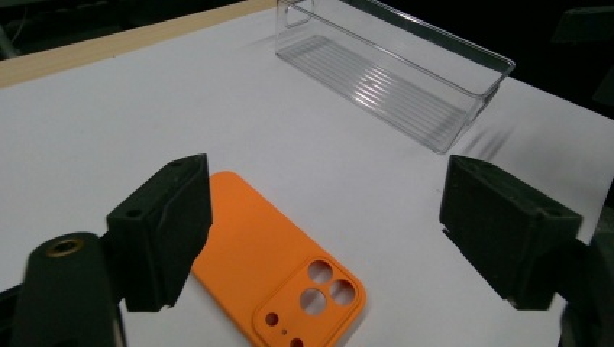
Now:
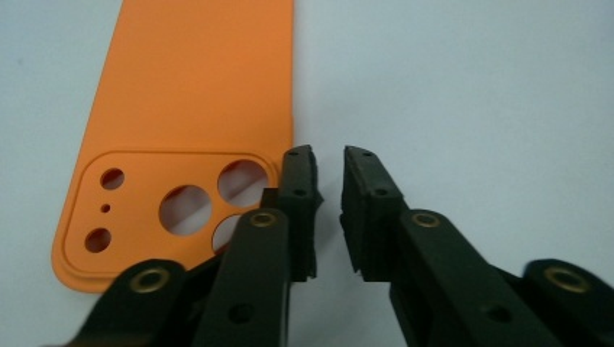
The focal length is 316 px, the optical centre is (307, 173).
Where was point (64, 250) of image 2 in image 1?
out of view
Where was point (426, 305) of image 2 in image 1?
on the gripper
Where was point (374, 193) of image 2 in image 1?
on the gripper
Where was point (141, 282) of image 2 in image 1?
on the gripper
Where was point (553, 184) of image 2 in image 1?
[391, 323]
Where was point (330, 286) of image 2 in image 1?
out of view
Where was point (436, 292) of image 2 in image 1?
on the gripper
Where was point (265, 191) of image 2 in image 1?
on the gripper
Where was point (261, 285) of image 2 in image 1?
on the gripper
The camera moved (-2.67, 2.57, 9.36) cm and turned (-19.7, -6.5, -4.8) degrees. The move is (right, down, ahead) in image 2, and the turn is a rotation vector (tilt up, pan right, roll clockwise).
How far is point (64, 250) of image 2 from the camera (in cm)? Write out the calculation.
Same point in image 1: out of view, so can't triangulate
Depth ≈ 9.6 cm
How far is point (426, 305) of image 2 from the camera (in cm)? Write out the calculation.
Same point in image 1: it moves with the camera, so can't triangulate
Depth ≈ 6.6 cm
